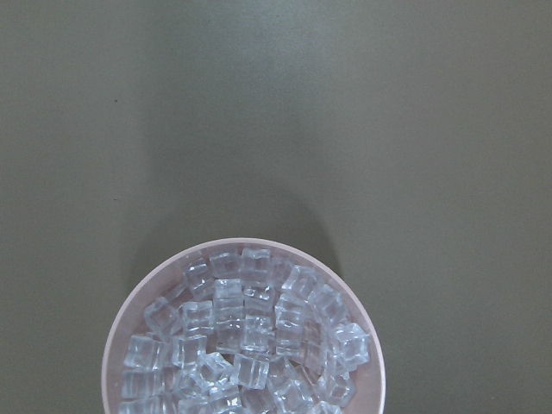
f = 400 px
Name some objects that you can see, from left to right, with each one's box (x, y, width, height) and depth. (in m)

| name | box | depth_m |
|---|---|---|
| pink round bowl | [101, 238, 285, 176] | 0.291 |
| clear plastic cube | [121, 370, 43, 29] | 0.308 |
| clear plastic cube | [123, 335, 47, 35] | 0.312 |
| clear plastic cube | [144, 297, 38, 42] | 0.320 |
| clear plastic cube | [172, 335, 35, 36] | 0.321 |
| clear plastic cube | [179, 300, 35, 36] | 0.323 |
| clear plastic cube | [184, 259, 31, 42] | 0.311 |
| clear plastic cube | [209, 248, 33, 31] | 0.305 |
| clear plastic cube | [210, 383, 32, 31] | 0.323 |
| clear plastic cube | [231, 354, 38, 35] | 0.325 |
| clear plastic cube | [241, 248, 31, 38] | 0.308 |
| clear plastic cube | [241, 316, 33, 37] | 0.324 |
| clear plastic cube | [281, 266, 41, 35] | 0.309 |
| clear plastic cube | [308, 284, 42, 43] | 0.304 |
| clear plastic cube | [317, 372, 39, 35] | 0.317 |
| clear plastic cube | [332, 323, 38, 48] | 0.289 |

